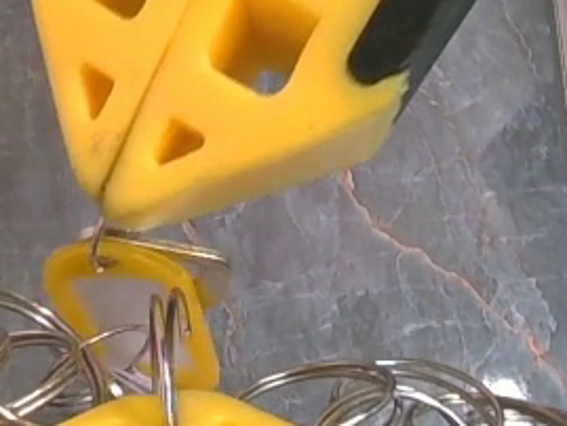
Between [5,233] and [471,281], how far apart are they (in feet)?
0.515

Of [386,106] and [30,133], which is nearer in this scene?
[386,106]

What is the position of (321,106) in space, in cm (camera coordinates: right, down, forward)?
(0.4, -1.1, 8.8)

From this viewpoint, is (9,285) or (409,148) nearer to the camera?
(9,285)

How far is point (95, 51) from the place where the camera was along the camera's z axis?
92 mm

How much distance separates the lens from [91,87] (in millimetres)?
95

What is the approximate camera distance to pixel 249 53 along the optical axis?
100 mm

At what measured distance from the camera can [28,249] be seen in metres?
0.270

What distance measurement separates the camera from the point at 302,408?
0.258 m

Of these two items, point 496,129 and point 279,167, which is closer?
point 279,167

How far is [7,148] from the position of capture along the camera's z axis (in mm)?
288

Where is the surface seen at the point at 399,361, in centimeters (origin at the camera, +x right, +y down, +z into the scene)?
(3.4, 4.4, 26.1)

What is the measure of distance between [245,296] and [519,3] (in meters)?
0.186

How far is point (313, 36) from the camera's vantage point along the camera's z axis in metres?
0.087

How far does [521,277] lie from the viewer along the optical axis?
29.6 centimetres

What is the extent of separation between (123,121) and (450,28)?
3.8 centimetres

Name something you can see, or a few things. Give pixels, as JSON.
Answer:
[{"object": "yellow-headed key", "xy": [83, 292]}]

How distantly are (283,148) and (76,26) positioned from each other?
0.028 metres
